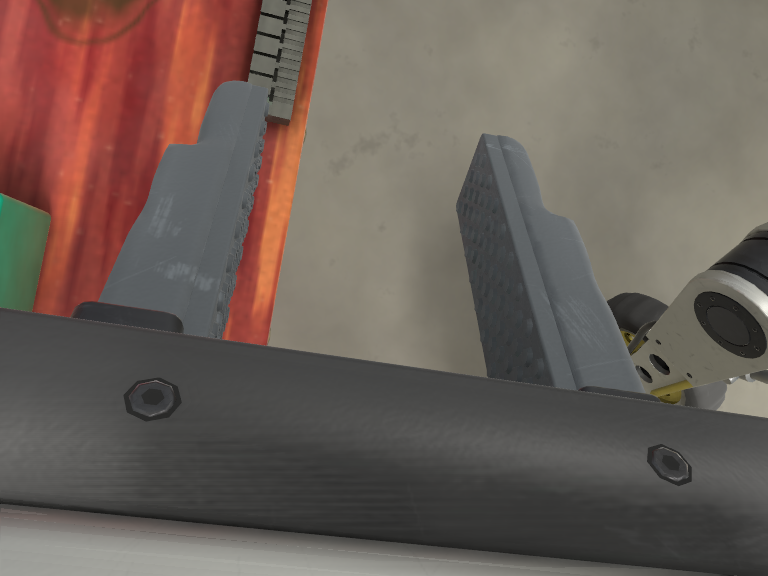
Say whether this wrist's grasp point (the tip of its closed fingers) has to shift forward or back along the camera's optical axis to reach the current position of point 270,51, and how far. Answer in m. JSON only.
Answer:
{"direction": "forward", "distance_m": 0.090}

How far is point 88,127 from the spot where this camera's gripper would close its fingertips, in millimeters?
132

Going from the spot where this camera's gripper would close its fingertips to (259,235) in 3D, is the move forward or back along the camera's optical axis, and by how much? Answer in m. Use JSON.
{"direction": "forward", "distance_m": 0.095}

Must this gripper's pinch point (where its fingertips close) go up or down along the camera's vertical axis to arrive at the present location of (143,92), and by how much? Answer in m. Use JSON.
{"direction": "up", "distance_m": 0.038}

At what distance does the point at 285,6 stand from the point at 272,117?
0.131ft

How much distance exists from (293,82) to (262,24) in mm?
23

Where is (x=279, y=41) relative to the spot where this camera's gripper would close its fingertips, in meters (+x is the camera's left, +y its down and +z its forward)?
(0.034, -0.057, 0.091)

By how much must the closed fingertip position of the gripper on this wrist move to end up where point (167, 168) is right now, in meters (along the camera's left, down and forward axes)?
(0.031, 0.012, -0.042)

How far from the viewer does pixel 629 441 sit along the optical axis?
0.226 ft

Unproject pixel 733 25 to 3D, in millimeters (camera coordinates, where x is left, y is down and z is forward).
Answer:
(-595, -447, 1145)

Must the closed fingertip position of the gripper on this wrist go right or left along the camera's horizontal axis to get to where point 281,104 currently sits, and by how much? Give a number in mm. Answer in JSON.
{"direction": "left", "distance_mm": 33}

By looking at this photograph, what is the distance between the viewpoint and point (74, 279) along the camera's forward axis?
0.23 metres

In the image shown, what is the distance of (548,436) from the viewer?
2.62 inches

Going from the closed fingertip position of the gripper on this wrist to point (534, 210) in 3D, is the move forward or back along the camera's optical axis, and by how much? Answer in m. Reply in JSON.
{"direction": "back", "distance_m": 0.025}

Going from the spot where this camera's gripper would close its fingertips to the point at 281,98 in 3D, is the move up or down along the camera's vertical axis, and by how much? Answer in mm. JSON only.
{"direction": "up", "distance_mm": 37}

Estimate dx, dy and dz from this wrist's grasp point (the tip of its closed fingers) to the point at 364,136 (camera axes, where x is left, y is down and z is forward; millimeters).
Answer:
(25, -194, 845)

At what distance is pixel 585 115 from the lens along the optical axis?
1.08 m

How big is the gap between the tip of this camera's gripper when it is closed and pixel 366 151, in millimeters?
863

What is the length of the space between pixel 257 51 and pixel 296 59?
0.046ft

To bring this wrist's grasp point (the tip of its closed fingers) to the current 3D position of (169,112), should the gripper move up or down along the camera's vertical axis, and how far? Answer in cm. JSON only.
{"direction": "up", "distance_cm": 3.2}
